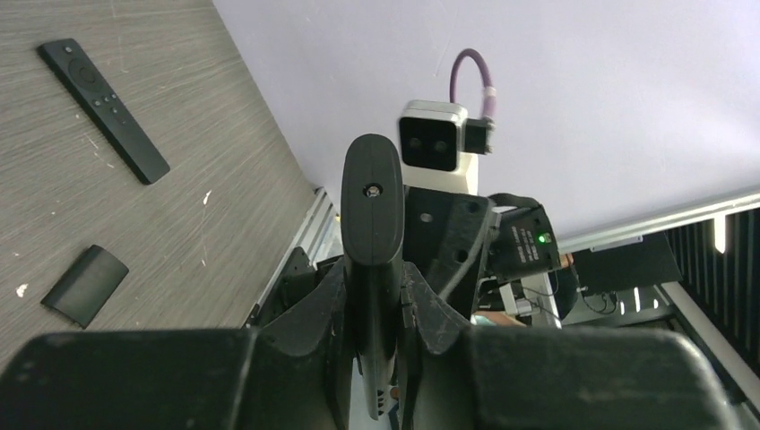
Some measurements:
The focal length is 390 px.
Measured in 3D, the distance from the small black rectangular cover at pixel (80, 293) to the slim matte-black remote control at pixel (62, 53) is 8.9 inches.
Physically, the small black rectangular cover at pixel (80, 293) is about 2.4 inches in length.
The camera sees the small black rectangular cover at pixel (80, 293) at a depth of 12.5 inches.
